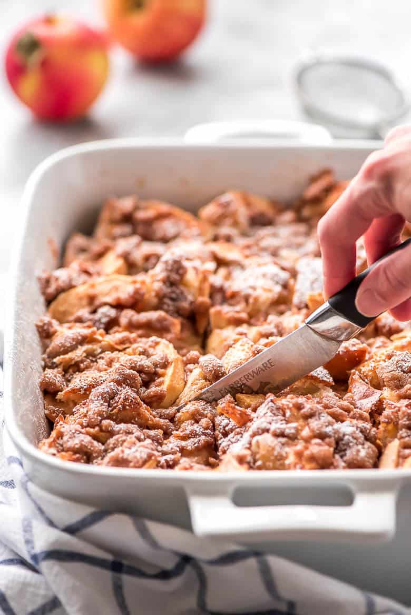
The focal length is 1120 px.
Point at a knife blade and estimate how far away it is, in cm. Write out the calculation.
Pixel: (276, 365)
Opposite edges: (195, 398), (339, 341)
Apparent size = √((339 - 195)² + (398 - 341)²) = 155 px
Real size ≈ 8.1 cm
Depth = focal length · real size / apparent size = 1120 · 8.1 / 155 = 58.5 cm
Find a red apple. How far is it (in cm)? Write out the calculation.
Pixel: (57, 67)
Opposite edges: (40, 18), (76, 116)
Apparent size = √((76 - 40)² + (116 - 18)²) = 104 px
Real size ≈ 9.0 cm
Depth = focal length · real size / apparent size = 1120 · 9.0 / 104 = 96.9 cm
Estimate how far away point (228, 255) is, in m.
0.719
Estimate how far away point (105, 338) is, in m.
0.638
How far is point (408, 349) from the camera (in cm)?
61.6
